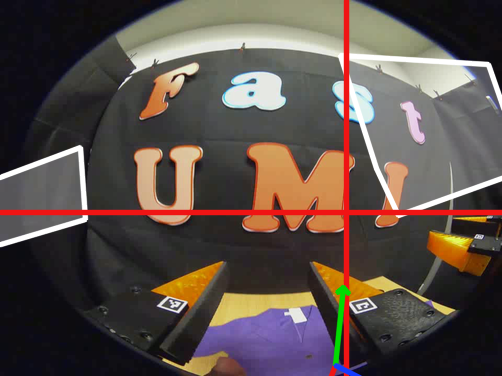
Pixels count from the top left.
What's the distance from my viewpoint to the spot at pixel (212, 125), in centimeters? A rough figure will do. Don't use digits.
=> fifty-seven centimetres
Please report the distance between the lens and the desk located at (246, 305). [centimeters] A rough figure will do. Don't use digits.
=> fifty-three centimetres
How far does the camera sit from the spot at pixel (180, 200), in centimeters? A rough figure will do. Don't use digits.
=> fifty-seven centimetres
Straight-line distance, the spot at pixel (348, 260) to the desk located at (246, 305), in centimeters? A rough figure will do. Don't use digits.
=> forty-seven centimetres
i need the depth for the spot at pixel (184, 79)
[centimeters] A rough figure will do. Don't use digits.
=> sixty centimetres
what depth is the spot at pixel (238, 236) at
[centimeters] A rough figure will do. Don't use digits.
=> fifty-six centimetres
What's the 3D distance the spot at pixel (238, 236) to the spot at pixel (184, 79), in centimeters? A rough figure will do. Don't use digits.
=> eighty-three centimetres
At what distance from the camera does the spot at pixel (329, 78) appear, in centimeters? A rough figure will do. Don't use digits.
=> fifty-four centimetres
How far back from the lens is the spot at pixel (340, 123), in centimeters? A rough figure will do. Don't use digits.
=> fifty-three centimetres
